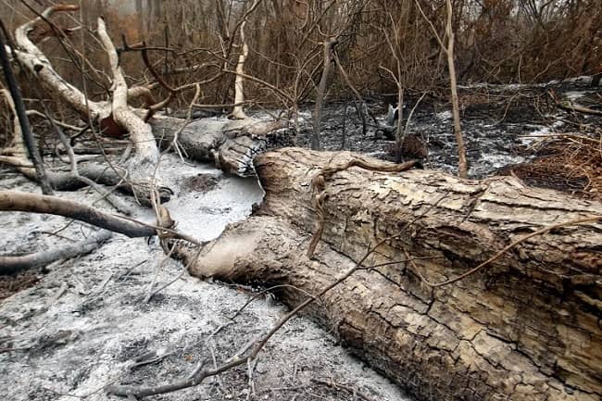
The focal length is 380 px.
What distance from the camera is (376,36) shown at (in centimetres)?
497

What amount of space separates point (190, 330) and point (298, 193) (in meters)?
0.90

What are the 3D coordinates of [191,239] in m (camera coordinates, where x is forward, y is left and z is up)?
(2.27, 0.66, -0.23)

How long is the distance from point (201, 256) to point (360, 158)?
1.05 metres

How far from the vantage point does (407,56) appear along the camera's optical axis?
4629 millimetres

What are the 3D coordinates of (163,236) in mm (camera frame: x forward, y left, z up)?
(2344, 846, -222)

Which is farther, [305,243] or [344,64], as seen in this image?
[344,64]

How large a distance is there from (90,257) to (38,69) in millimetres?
3106

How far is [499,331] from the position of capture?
47.9 inches

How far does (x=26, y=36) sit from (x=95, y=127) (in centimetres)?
144

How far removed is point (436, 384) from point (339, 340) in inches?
17.3

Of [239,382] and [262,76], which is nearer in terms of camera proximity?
[239,382]

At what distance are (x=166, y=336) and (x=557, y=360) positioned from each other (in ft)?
4.68

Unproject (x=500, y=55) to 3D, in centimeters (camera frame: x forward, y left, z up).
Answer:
(547, -287, 209)

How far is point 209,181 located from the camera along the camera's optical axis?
10.9 ft

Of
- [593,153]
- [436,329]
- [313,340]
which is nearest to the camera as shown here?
[436,329]

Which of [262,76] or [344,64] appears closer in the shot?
[344,64]

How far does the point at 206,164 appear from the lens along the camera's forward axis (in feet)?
12.6

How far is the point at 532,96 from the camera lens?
3947 millimetres

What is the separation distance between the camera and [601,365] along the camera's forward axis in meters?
1.00

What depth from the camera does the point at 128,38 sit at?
285 inches

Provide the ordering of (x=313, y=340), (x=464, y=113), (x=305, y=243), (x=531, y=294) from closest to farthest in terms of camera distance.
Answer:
(x=531, y=294), (x=313, y=340), (x=305, y=243), (x=464, y=113)

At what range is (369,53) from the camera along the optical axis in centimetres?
475
